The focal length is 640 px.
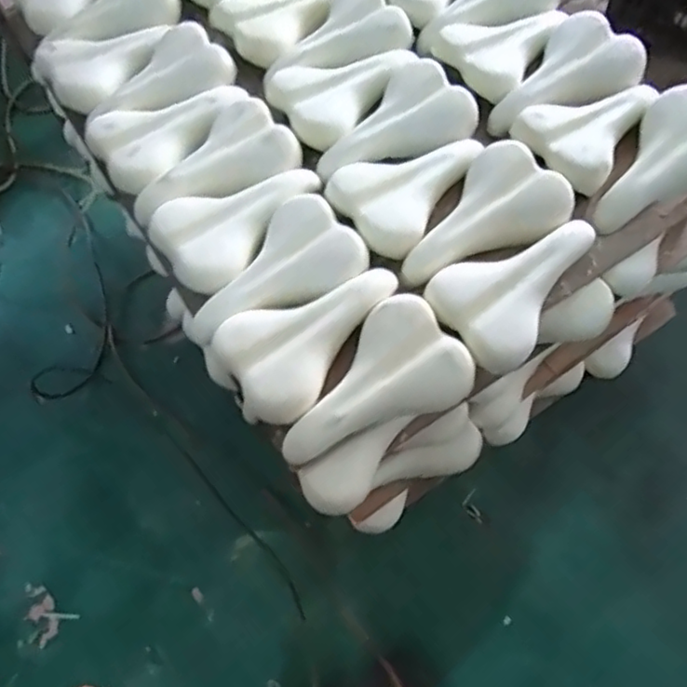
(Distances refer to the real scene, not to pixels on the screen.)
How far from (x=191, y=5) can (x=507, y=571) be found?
4.202 feet

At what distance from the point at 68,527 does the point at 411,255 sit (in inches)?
40.46

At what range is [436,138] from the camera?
3.287ft

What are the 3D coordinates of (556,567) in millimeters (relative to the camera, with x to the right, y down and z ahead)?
(434, 457, 1312)

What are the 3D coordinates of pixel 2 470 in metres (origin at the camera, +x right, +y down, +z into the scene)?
(-0.785, 0.292, 1.478)

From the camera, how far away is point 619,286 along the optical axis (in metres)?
0.99

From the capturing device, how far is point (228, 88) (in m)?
1.05

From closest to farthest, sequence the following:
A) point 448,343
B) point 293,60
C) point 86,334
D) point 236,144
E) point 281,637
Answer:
point 448,343 < point 236,144 < point 293,60 < point 281,637 < point 86,334

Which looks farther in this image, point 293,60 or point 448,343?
point 293,60

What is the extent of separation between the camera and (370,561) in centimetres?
136.9

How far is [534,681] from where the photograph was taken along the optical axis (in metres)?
1.24

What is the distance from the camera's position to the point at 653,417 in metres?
1.54

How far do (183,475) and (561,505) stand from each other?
0.84 metres

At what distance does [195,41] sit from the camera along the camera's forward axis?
3.568 feet

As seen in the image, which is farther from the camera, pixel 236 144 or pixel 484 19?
pixel 484 19

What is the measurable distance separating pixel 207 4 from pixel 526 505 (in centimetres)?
119.9

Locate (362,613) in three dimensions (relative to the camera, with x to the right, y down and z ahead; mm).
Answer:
(39, 557, 1323)

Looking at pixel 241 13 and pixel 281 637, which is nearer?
pixel 241 13

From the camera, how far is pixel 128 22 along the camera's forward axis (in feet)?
3.86

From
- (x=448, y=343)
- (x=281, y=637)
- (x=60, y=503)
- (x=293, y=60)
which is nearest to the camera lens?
(x=448, y=343)

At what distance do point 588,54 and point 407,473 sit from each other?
73.9cm

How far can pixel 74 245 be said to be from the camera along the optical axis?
66.74 inches

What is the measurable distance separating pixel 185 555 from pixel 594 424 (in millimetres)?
944
